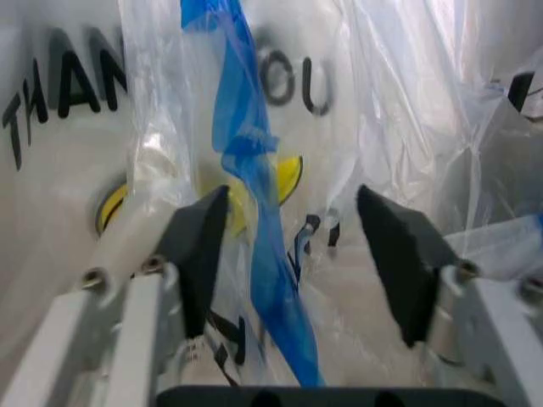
**Question:** What's the camera depth reading for point <27, 53>?
1) 14.8 cm 2) 102.4 cm 3) 28.2 cm 4) 53.7 cm
**Answer:** 1

**Question:** Where along the depth axis is point <21, 342>, counting from the camera?
1) 10.2 cm 2) 18.0 cm 3) 3.3 cm 4) 5.8 cm
**Answer:** 2

**Question:** Quick one: depth of point <152, 52>?
1) 10.6 cm 2) 17.3 cm
**Answer:** 2

**Question:** So is point <55, 182> further from the camera than 8 cm, would you say?
1) Yes 2) No
**Answer:** 1

**Question:** Could you work out the distance between point <27, 289> and point <55, 182>?
1) 5.6 cm 2) 3.9 cm
**Answer:** 1

**Question:** Guess how far point <32, 220> is from the lens.
1) 11.5 cm 2) 16.9 cm 3) 7.9 cm
**Answer:** 2

**Question:** what is distance between point <152, 52> and point <32, 220>
1) 5.6 cm 2) 20.5 cm 3) 10.8 cm 4) 39.2 cm
**Answer:** 3

